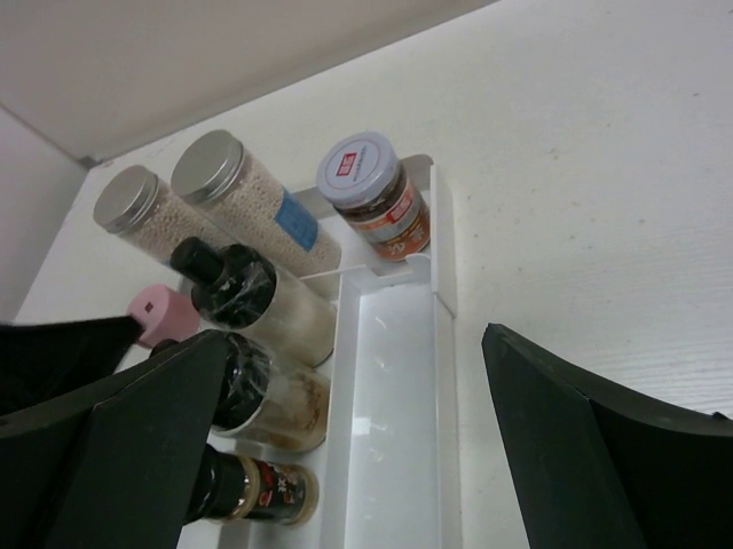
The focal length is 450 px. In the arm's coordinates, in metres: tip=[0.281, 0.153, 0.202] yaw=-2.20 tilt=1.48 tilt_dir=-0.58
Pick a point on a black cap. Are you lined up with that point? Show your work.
Black cap: pixel (195, 257)
Going straight down, the gripper lands at: (495, 451)
Error right in the picture ≈ -0.127 m
Error up in the picture ≈ 0.097 m
Picture right, in the arm's axes = (cos(yaw), sin(yaw)) = (cos(-2.20), sin(-2.20)) = (-0.589, -0.808)
Picture up, in the arm's axes = (-sin(yaw), cos(yaw)) = (0.808, -0.589)
Move = error right · picture right + error up · picture up = -0.127 · (-0.589, -0.808) + 0.097 · (0.808, -0.589) = (0.153, 0.045) m
Goal = tip + move = (0.281, 0.153) + (0.153, 0.045) = (0.434, 0.198) m
Distance to move = √(0.153² + 0.045²) = 0.159 m
Lined up (within 0.02 m)? 0.159 ≥ 0.02, so no
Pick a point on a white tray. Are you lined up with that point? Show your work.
White tray: pixel (385, 463)
Going straight down, the gripper lands at: (495, 451)
Error right in the picture ≈ -0.075 m
Error up in the picture ≈ 0.000 m
Picture right, in the arm's axes = (cos(yaw), sin(yaw)) = (cos(-2.20), sin(-2.20)) = (-0.589, -0.808)
Picture up, in the arm's axes = (-sin(yaw), cos(yaw)) = (0.808, -0.589)
Move = error right · picture right + error up · picture up = -0.075 · (-0.589, -0.808) + 0.000 · (0.808, -0.589) = (0.044, 0.061) m
Goal = tip + move = (0.281, 0.153) + (0.044, 0.061) = (0.325, 0.214) m
Distance to move = √(0.044² + 0.061²) = 0.075 m
Lined up (within 0.02 m)? 0.075 ≥ 0.02, so no
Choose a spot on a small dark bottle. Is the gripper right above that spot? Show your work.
Small dark bottle: pixel (243, 292)
Going straight down, the gripper lands at: (495, 451)
Error right in the picture ≈ -0.117 m
Error up in the picture ≈ 0.087 m
Picture right, in the arm's axes = (cos(yaw), sin(yaw)) = (cos(-2.20), sin(-2.20)) = (-0.589, -0.808)
Picture up, in the arm's axes = (-sin(yaw), cos(yaw)) = (0.808, -0.589)
Move = error right · picture right + error up · picture up = -0.117 · (-0.589, -0.808) + 0.087 · (0.808, -0.589) = (0.139, 0.043) m
Goal = tip + move = (0.281, 0.153) + (0.139, 0.043) = (0.420, 0.196) m
Distance to move = √(0.139² + 0.043²) = 0.145 m
Lined up (within 0.02 m)? 0.145 ≥ 0.02, so no
